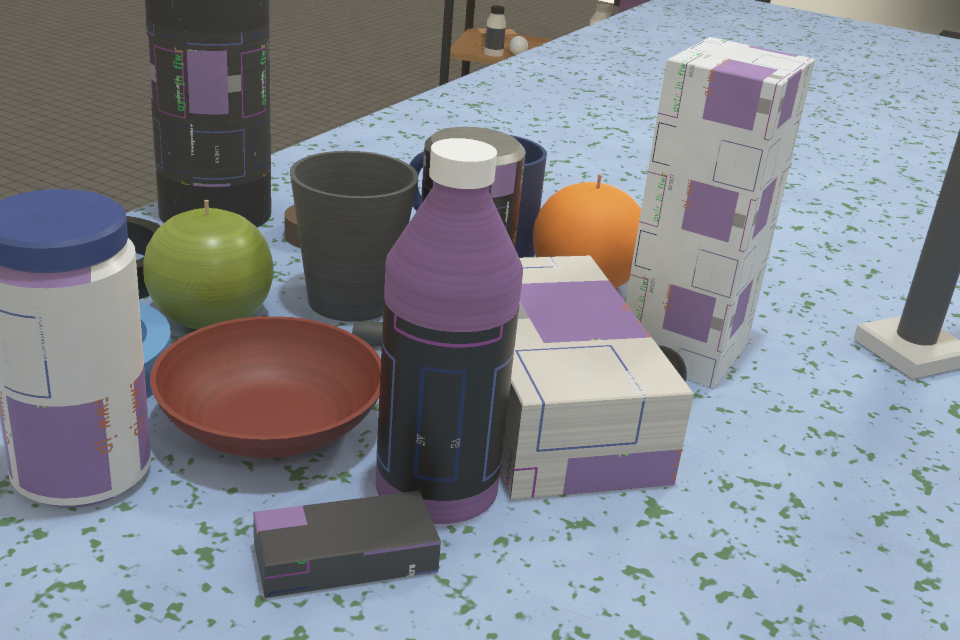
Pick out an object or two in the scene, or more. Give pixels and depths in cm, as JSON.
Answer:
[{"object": "bottle", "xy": [449, 340], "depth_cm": 49.6}, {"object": "box", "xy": [344, 543], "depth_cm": 49.9}]

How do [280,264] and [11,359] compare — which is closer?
[11,359]

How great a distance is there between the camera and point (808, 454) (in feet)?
2.072

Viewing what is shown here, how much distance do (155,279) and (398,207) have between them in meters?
0.157

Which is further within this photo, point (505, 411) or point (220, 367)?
point (220, 367)

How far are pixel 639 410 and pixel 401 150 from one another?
0.530 metres

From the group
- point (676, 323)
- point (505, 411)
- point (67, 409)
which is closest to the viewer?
point (67, 409)

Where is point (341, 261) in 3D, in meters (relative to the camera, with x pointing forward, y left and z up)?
(0.695, 0.090, 0.038)

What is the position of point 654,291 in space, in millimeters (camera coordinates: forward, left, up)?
(681, -111, 18)

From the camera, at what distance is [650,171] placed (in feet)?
2.133

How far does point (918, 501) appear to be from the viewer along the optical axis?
1.969 ft

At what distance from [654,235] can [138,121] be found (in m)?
2.845

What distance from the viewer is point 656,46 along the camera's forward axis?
1.460 m

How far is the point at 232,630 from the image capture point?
1.553 ft

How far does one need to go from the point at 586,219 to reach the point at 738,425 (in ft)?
0.599

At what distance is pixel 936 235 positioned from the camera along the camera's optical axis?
70.0cm

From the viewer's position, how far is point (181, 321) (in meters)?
0.675

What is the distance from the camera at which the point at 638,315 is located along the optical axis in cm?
69.3
